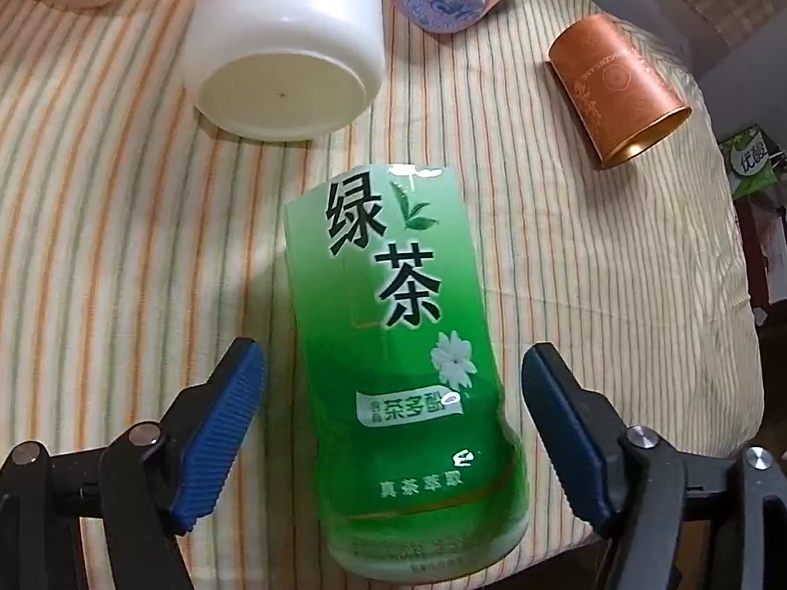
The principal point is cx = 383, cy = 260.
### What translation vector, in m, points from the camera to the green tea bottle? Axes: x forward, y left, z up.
(0.094, -0.008, -0.057)

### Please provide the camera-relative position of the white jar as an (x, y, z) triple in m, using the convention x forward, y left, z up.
(0.112, 0.029, 0.050)

